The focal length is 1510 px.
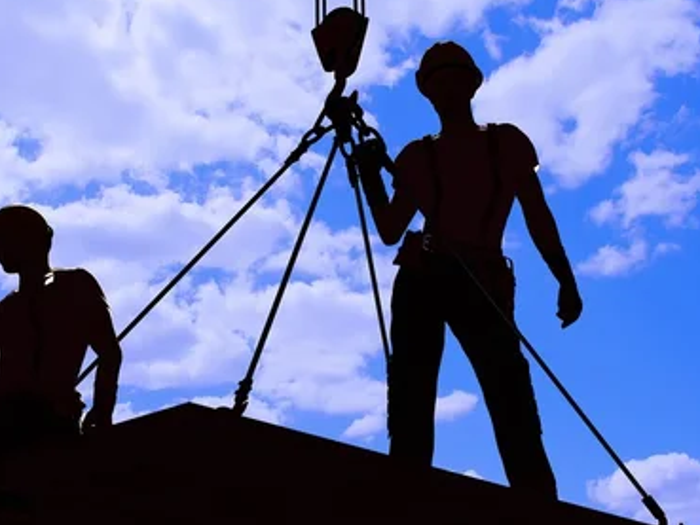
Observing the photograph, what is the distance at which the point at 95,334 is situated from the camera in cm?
693

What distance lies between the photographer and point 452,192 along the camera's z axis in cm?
775

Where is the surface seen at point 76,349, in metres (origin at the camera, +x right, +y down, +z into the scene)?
(-1.26, 0.40, 6.96)

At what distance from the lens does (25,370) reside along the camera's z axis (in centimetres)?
690

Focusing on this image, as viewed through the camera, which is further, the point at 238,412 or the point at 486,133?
the point at 486,133

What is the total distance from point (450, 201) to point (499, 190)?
0.88 feet

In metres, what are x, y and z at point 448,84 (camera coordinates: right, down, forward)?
(0.52, -0.94, 7.95)

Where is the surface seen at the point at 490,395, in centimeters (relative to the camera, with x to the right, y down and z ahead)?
(73, 69, 782)

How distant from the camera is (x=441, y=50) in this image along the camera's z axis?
800 cm

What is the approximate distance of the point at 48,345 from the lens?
692cm

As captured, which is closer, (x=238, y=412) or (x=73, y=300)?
(x=238, y=412)

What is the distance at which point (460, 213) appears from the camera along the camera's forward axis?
7728 millimetres

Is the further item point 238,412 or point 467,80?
point 467,80

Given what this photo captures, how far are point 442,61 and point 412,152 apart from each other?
521 millimetres

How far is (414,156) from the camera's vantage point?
785cm

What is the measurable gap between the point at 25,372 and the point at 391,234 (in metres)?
2.09

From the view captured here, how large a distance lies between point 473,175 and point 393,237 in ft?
1.76

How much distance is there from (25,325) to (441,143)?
2353 millimetres

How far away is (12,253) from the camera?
715 centimetres

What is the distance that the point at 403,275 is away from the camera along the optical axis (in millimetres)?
7822

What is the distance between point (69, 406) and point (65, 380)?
127 millimetres
